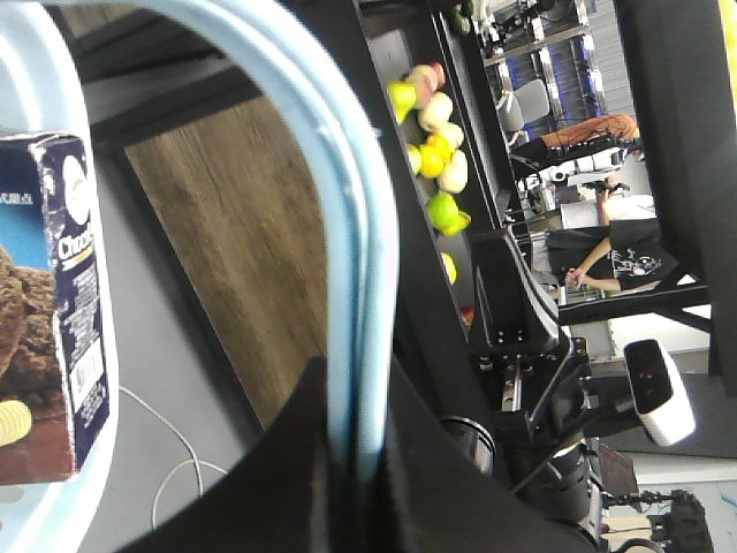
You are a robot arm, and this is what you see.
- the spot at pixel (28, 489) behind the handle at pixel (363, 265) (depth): 13.8 centimeters
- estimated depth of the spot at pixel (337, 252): 9.8 centimeters
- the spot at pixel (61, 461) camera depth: 19.1 centimeters
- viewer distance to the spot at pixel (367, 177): 9.1 centimeters
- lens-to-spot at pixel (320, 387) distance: 9.8 centimeters
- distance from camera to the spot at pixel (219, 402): 141.5 centimeters
